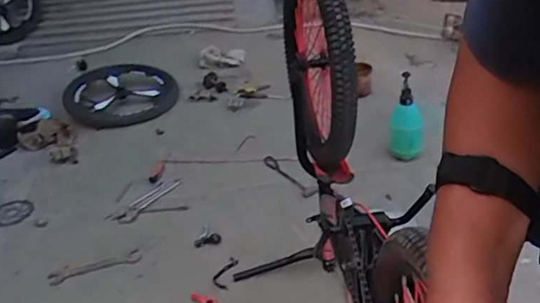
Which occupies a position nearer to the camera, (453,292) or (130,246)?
(453,292)

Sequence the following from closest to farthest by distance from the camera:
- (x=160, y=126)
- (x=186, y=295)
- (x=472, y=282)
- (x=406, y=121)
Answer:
(x=472, y=282) → (x=186, y=295) → (x=406, y=121) → (x=160, y=126)

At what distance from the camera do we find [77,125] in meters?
2.27

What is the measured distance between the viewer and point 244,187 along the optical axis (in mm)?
1801

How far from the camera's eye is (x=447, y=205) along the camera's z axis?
37.9 centimetres

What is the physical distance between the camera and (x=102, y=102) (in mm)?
2272

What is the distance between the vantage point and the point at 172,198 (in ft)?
5.99

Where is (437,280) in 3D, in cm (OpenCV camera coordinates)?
(11.6, 8.9, 36.6)

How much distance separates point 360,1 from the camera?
2.74 m

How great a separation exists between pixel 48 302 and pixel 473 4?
1.43 m

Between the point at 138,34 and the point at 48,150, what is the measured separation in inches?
33.79

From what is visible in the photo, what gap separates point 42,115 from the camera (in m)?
2.28

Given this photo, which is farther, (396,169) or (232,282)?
(396,169)

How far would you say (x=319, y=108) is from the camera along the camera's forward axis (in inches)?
49.26

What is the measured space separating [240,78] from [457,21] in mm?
1093

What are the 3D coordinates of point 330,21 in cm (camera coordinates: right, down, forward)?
(11.1, -23.9, 97.0)

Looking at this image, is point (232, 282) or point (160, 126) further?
point (160, 126)

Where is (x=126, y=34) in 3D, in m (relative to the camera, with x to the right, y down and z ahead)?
(-0.718, -0.585, 2.662)

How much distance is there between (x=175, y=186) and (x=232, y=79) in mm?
632

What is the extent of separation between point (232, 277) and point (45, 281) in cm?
55.9

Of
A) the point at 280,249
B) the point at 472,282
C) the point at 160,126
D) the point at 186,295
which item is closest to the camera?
the point at 472,282

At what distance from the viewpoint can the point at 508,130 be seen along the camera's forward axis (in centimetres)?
39.0

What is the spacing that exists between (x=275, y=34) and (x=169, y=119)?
0.81 metres
